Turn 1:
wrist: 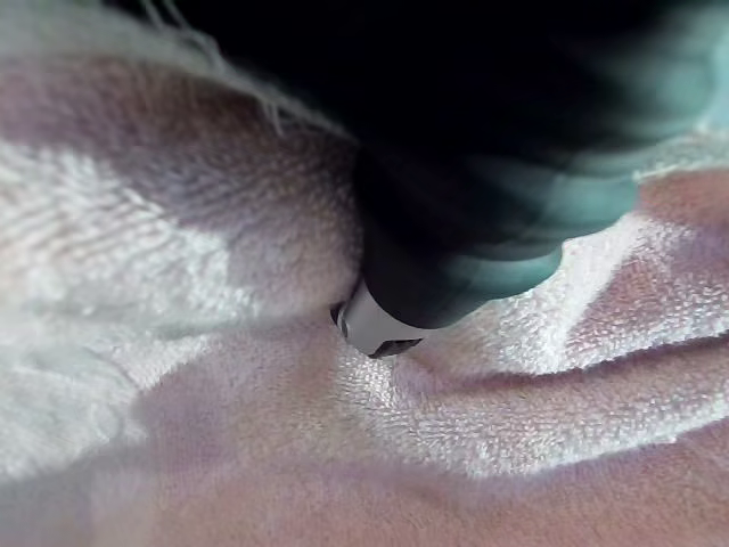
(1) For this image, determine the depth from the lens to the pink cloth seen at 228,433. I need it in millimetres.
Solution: Around 114 mm
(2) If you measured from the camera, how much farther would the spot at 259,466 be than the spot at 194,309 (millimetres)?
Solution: Around 20 mm
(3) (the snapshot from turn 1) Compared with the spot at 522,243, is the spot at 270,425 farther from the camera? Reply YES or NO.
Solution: YES
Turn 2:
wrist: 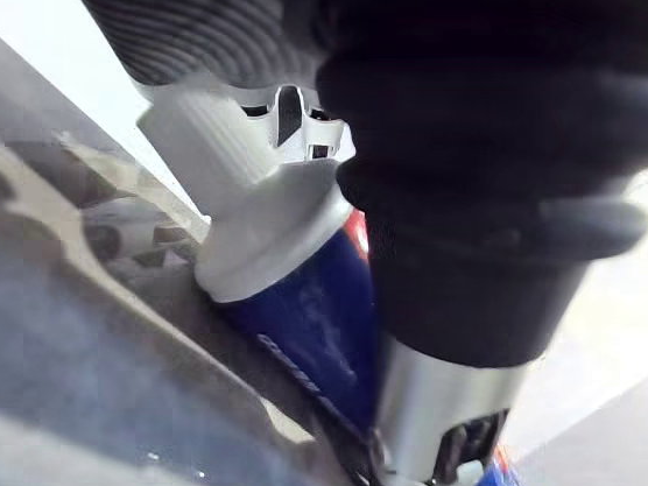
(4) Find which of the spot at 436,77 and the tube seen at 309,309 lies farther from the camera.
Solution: The tube seen at 309,309
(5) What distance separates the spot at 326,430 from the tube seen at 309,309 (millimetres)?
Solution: Around 29 mm
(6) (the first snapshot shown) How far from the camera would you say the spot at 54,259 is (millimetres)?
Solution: Around 77 mm
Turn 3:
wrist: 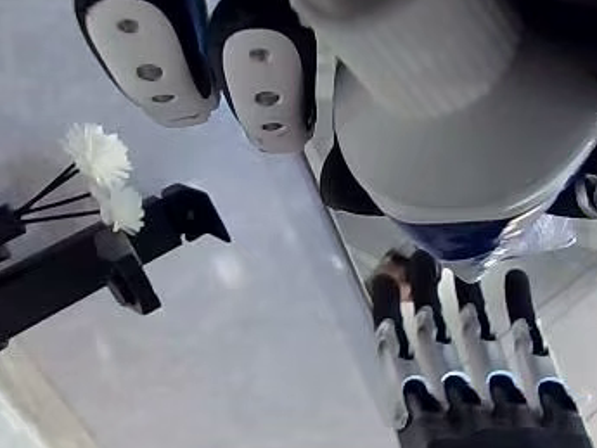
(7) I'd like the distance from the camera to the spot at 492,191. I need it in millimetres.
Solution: Around 67 mm
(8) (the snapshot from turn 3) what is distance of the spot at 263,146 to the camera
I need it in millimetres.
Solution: Around 131 mm
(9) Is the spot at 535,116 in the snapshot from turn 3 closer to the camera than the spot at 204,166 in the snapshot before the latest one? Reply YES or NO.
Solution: YES
